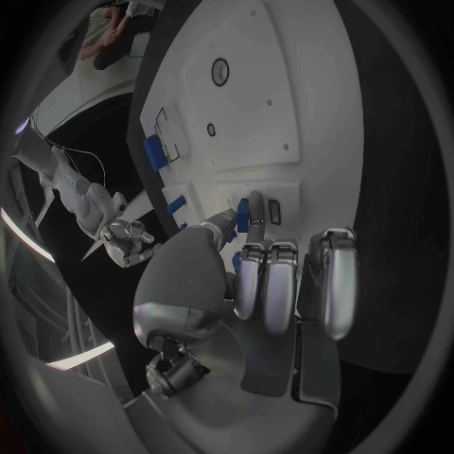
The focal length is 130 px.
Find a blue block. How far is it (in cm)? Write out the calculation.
Pixel: (153, 147)
Endpoints: (149, 137), (160, 167)
Size in pixels = sqrt((160 - 149)^2 + (167 - 137)^2) = 32 px
Physical size: about 5.4 cm
Distance from the camera = focal length * physical size / size in pixels = 130 * 5.4 / 32 = 21.9 cm
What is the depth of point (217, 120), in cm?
11.2
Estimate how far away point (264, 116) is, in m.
0.08
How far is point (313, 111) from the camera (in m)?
0.06
